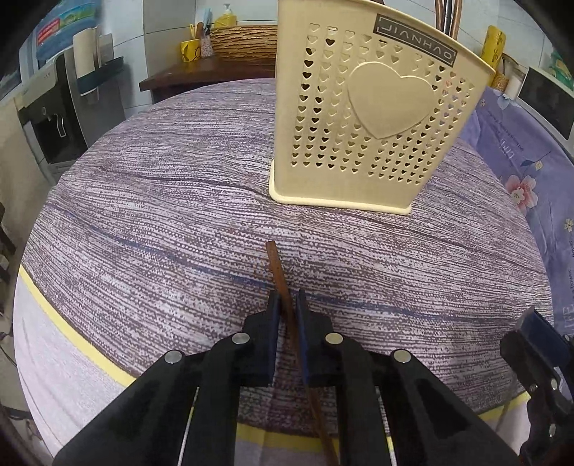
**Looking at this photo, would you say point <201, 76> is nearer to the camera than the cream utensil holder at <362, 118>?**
Nope

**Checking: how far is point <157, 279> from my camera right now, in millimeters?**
About 127 mm.

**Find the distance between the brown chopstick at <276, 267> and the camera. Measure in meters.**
Its depth is about 0.138 m.

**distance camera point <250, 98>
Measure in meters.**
0.305 m.

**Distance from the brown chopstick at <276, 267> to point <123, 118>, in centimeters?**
My estimate is 98.1 cm.

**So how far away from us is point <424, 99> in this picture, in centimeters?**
Roughly 9.1 cm.

